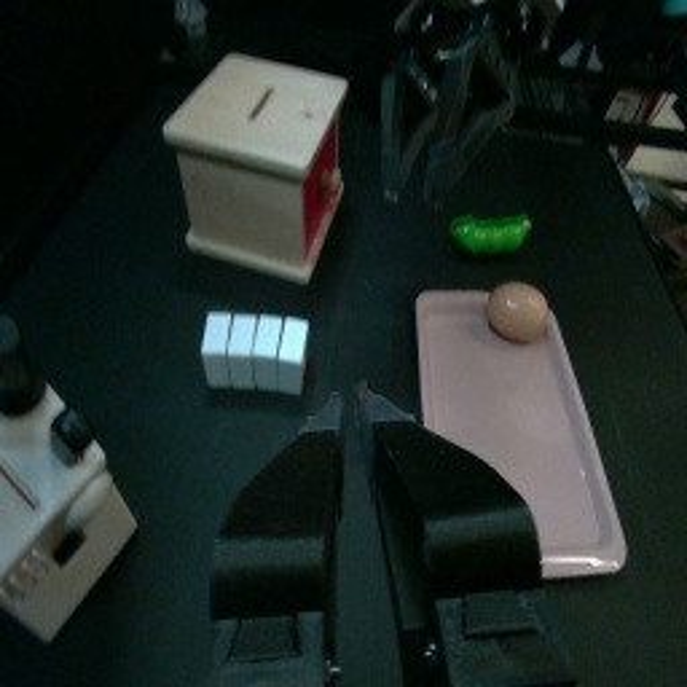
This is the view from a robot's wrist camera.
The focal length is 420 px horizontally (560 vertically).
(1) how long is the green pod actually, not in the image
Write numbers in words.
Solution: three inches
